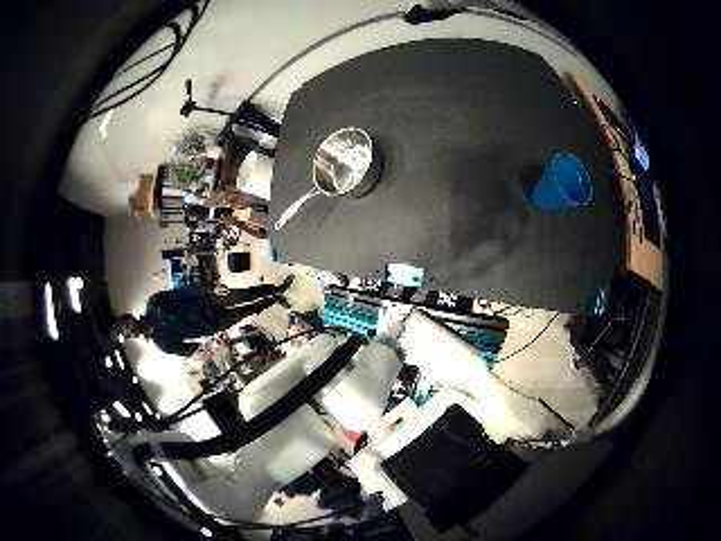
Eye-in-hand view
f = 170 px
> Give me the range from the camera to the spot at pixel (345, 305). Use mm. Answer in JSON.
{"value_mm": 601}
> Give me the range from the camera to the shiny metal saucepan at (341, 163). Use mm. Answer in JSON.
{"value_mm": 461}
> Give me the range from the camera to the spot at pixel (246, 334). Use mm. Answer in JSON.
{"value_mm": 2328}
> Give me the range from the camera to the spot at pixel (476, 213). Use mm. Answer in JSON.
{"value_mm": 310}
